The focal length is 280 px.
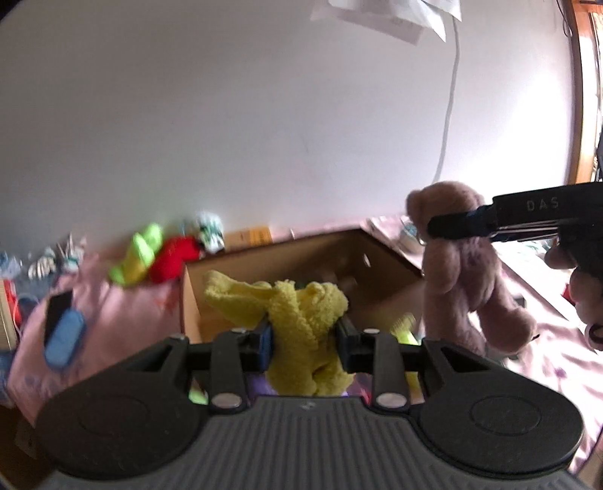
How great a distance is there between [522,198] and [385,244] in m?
0.323

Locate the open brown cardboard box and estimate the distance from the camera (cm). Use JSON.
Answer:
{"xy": [381, 264], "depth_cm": 47.8}

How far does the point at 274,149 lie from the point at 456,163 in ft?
1.972

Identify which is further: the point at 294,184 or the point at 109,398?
the point at 294,184

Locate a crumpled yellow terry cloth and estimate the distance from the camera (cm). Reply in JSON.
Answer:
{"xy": [301, 320], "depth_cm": 12.4}

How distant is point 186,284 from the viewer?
0.386m

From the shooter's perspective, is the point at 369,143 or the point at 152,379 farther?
the point at 369,143

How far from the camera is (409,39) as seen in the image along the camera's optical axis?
0.456 meters

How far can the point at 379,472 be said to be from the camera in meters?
0.038

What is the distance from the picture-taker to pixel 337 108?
0.670 metres

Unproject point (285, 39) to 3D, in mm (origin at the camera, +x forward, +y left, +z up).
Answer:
(551, 63, 526)

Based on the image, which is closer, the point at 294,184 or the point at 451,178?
the point at 294,184

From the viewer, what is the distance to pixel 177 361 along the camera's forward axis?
75 millimetres

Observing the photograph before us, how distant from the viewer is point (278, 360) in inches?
4.82

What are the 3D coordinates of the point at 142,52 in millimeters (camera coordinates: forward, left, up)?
(469, 418, 494)

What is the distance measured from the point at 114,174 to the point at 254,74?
44.5cm

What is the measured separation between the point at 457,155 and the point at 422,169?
15.3 cm

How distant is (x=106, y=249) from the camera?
0.665 m

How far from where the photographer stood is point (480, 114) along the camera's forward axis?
2.501ft
